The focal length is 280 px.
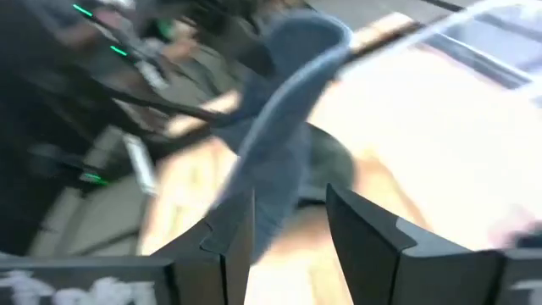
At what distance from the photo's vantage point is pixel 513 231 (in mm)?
310

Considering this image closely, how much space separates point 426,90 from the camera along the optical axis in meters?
0.528

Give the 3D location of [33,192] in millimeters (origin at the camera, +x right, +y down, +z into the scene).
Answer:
(-2484, 417, 2851)

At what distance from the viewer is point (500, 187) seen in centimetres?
34.8

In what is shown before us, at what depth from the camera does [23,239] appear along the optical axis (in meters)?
2.796

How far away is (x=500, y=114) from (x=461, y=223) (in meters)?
0.204

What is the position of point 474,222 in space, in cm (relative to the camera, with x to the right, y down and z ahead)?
(25.2, 8.6, 33.6)

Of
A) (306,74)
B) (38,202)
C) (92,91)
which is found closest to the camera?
(306,74)

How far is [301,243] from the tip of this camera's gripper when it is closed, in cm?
33.3

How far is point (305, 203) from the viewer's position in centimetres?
41.9

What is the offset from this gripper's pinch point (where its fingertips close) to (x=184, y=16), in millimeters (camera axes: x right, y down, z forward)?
(-94, -150, 155)

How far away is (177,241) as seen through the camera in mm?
62

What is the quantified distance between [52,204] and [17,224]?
0.329 metres

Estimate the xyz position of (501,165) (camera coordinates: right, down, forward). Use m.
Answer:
(0.312, 0.017, 0.366)

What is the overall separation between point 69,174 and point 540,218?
96.3 centimetres

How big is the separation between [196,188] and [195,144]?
175 millimetres

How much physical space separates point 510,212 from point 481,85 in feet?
0.853

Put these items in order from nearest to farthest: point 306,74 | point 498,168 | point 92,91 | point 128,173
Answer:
point 306,74, point 498,168, point 92,91, point 128,173

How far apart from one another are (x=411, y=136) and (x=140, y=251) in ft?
1.828

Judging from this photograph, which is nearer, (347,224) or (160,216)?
(347,224)

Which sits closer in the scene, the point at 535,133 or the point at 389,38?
the point at 535,133

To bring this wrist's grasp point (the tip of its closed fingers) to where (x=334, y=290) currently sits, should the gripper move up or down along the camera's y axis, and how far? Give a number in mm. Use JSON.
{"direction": "down", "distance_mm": 159}

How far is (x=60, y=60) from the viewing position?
55.1cm

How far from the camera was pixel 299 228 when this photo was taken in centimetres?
43.7

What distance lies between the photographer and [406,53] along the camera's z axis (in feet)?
2.089

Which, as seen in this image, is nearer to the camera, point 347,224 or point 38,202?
point 347,224

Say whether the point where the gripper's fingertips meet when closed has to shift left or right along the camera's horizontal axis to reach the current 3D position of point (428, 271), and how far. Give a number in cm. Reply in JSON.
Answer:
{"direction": "right", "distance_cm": 2.0}
